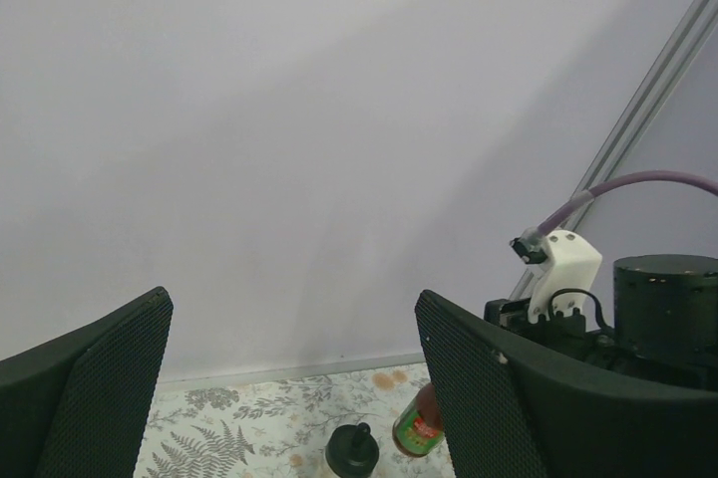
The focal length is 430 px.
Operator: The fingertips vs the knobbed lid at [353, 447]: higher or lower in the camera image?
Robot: higher
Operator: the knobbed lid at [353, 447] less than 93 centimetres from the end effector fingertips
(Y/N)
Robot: Y
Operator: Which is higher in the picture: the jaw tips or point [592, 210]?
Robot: point [592, 210]
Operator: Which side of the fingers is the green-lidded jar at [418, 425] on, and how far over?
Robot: 13.7 centimetres to the right
